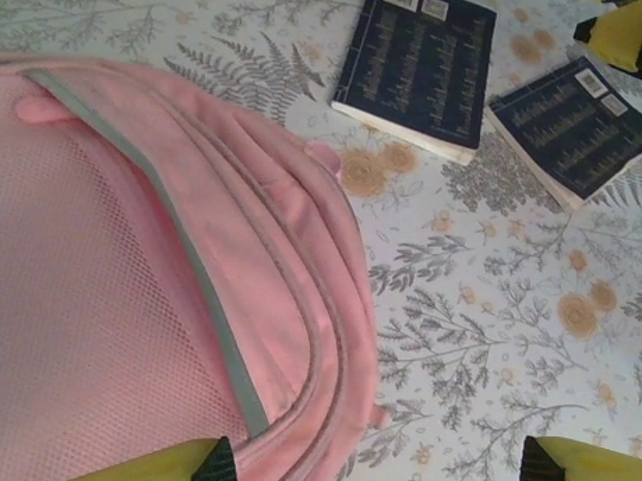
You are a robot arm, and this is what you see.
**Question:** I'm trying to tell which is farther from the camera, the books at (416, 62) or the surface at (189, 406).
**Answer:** the books at (416, 62)

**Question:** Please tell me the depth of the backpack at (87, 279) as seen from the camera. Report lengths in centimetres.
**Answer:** 24.0 centimetres

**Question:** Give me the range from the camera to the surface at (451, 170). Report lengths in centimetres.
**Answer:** 47.1 centimetres

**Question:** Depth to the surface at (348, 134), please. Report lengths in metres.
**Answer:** 0.453 metres

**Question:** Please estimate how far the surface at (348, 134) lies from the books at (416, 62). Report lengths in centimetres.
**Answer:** 10.6 centimetres

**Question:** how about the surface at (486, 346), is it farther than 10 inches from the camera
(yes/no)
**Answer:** yes

